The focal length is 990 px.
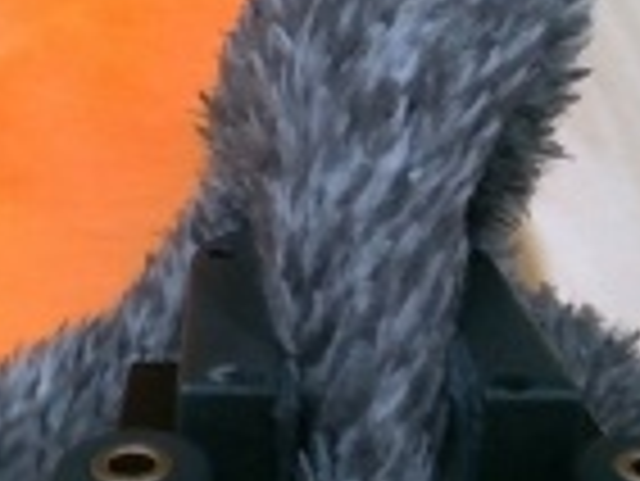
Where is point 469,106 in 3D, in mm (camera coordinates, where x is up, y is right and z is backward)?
(11, 13, -86)

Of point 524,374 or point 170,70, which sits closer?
point 524,374

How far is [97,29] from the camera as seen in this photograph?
0.413ft

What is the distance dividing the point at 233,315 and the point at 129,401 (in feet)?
0.036

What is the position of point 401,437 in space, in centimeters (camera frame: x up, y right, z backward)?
(-1.5, 0.6, -7.6)

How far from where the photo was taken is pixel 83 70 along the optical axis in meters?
0.122

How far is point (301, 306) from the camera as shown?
8.1 centimetres

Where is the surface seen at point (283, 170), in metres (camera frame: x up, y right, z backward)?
(0.006, -0.003, -0.085)

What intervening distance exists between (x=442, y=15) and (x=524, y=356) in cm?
3.1

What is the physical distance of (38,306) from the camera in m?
0.114

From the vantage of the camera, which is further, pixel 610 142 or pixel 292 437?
pixel 610 142

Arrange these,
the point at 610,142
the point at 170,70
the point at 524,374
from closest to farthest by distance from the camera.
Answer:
the point at 524,374 < the point at 170,70 < the point at 610,142

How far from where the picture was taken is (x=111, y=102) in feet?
0.390

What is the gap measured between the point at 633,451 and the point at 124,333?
4.5cm

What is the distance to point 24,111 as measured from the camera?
4.79 inches

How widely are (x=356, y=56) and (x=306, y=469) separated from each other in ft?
0.115

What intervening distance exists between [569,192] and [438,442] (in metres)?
0.200

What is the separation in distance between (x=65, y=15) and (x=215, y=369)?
0.238 feet

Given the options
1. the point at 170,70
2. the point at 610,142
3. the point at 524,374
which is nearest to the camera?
the point at 524,374

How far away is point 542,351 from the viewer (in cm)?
7.9

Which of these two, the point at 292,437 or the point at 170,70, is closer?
the point at 292,437

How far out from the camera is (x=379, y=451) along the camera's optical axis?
75mm

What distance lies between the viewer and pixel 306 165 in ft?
0.273
